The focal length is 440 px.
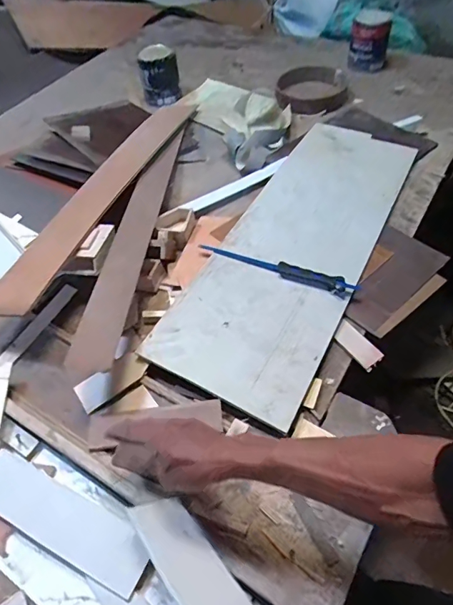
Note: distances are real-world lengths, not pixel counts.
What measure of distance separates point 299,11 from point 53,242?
1.267 meters

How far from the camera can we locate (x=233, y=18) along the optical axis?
1.807 meters

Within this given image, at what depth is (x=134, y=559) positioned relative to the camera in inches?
20.59

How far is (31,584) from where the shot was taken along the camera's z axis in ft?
1.717

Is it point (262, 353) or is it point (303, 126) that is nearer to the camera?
point (262, 353)

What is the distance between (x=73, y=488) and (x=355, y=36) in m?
1.203

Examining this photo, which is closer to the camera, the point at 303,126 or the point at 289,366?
the point at 289,366

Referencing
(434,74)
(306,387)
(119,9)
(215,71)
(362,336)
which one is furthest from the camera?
(119,9)

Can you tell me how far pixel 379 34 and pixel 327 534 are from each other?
3.659 feet

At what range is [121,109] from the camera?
1.149 m

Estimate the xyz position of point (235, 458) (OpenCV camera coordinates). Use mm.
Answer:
(9, 150, 421)

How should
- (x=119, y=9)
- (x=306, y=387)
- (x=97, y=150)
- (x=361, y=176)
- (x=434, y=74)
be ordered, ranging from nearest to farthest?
(x=306, y=387), (x=361, y=176), (x=97, y=150), (x=434, y=74), (x=119, y=9)

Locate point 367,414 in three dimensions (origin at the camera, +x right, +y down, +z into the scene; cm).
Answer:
(20.3, 16.1, 62.9)

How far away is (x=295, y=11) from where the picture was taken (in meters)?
1.498

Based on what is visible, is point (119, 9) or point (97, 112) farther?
point (119, 9)

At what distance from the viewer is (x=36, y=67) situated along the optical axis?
1552 millimetres

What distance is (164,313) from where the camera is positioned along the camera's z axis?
2.426 feet

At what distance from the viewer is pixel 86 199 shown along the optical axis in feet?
2.781

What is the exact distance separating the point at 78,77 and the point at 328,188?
92.0 centimetres

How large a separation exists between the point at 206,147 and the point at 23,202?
432mm

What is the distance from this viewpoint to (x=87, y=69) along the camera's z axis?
4.456ft

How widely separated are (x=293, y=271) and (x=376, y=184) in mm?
295

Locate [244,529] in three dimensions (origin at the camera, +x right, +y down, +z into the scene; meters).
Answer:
(0.022, 0.275, 0.530)
